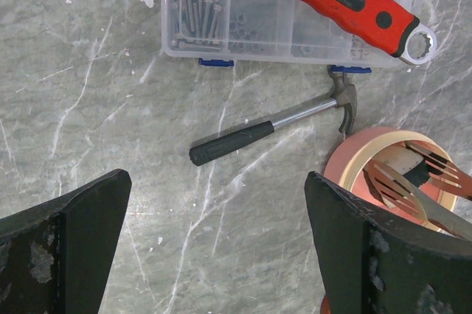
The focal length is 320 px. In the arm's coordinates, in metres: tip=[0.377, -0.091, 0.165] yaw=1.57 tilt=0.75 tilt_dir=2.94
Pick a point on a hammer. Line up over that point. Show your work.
Hammer: pixel (339, 98)
Where the gripper would land: (193, 132)
Offset right in the image: about 0.135 m
Offset up in the image: about 0.033 m
Image right, in the arm's axes = (cos(yaw), sin(yaw)) = (cos(1.57), sin(1.57)) = (0.001, 1.000)
Image up, in the arm's axes = (-sin(yaw), cos(yaw)) = (-1.000, 0.001)
Move = offset right * image right + offset up * image up = 0.135 * (0.001, 1.000) + 0.033 * (-1.000, 0.001) = (-0.033, 0.135) m
New position = tip + move = (0.377, -0.091) + (-0.033, 0.135) = (0.344, 0.044) m
Length of the move = sqrt((-0.033)^2 + 0.135^2) = 0.139 m
Lined up before the move (within 0.02 m)? 0.139 >= 0.02, so no
